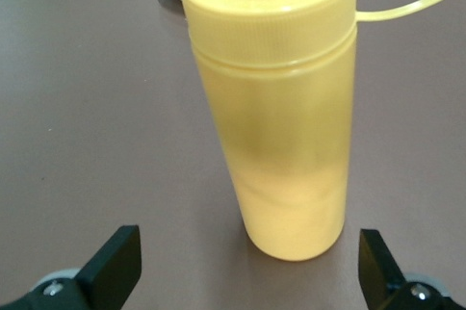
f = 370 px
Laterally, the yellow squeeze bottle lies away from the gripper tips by 0.009 m to the right.
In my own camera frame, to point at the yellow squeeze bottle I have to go up.
